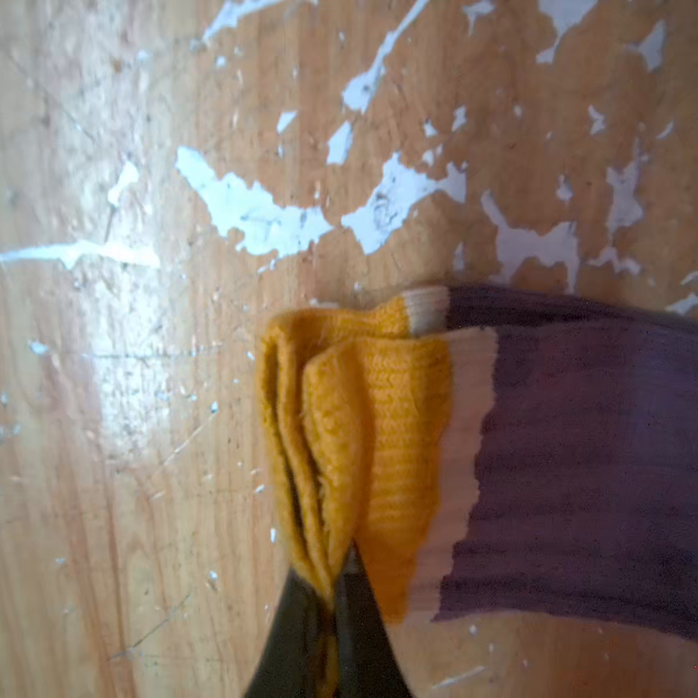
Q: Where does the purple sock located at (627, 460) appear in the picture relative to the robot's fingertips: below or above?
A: above
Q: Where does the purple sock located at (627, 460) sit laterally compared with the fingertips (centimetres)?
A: right by 9.1
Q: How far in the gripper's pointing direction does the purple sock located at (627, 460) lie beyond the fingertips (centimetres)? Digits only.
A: 2.6
